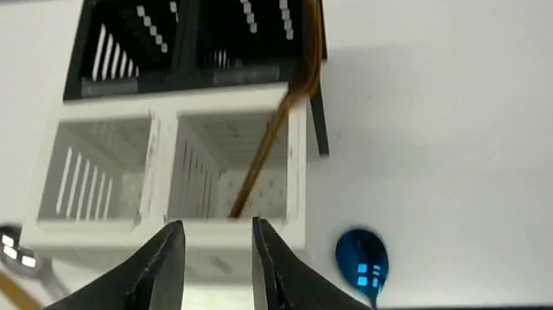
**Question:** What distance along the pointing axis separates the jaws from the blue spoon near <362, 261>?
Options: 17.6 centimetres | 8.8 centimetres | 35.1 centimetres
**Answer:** 8.8 centimetres

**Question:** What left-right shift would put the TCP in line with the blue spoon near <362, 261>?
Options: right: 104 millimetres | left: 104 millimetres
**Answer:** right: 104 millimetres

